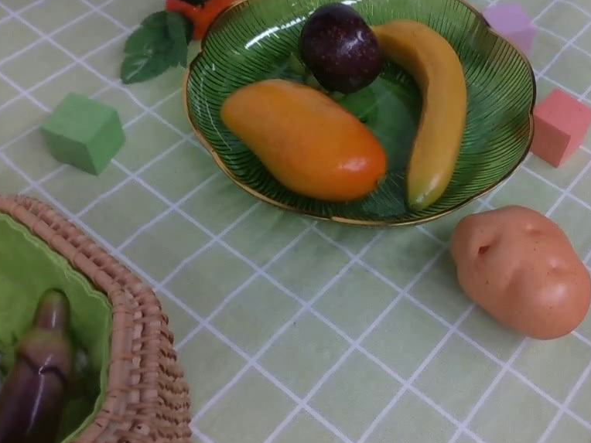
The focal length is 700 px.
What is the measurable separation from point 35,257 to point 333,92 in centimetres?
26.0

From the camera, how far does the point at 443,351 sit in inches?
16.37

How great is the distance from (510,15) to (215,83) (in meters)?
0.242

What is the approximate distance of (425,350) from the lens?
16.38 inches

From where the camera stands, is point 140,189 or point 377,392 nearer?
point 377,392

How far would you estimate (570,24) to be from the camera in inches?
24.05

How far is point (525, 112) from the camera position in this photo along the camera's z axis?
49.6 cm

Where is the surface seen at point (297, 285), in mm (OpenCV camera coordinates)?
(1, 41, 447)

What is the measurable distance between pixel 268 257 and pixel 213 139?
0.094 metres

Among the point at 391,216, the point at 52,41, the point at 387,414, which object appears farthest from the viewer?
the point at 52,41

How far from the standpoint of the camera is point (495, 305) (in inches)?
15.28

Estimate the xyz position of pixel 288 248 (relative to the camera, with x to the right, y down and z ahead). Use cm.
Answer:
(-0.5, 1.8, 46.5)

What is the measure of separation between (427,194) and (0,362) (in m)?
0.263

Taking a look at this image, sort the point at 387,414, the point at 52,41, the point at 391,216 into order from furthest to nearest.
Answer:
the point at 52,41 > the point at 391,216 > the point at 387,414

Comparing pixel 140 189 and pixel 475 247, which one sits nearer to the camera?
pixel 475 247

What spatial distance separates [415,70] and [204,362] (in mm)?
261

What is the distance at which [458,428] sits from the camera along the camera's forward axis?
38.6 cm

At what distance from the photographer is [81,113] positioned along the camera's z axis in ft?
1.645

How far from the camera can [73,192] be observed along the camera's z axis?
1.623 feet

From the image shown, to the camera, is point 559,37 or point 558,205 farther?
point 559,37

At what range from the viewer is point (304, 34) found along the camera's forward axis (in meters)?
0.507

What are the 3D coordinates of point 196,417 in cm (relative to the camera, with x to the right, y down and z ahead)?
(-5.4, 10.8, 39.3)

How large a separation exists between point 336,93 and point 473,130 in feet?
0.356
